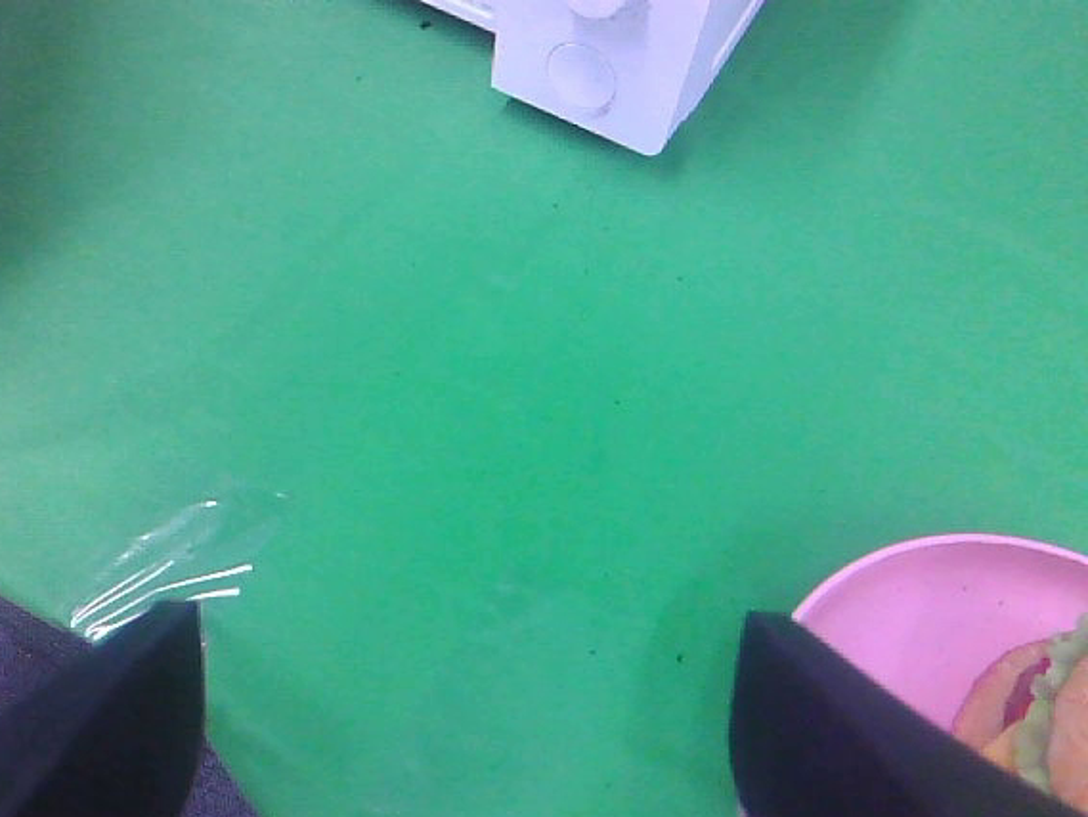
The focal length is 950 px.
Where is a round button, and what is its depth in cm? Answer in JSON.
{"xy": [580, 71], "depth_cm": 43.6}
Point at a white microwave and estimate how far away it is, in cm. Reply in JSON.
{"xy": [622, 67], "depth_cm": 42.3}
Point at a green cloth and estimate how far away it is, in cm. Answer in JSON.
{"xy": [576, 397], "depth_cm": 41.5}
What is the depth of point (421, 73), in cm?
49.5
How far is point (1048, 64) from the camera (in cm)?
51.2
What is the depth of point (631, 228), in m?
0.455
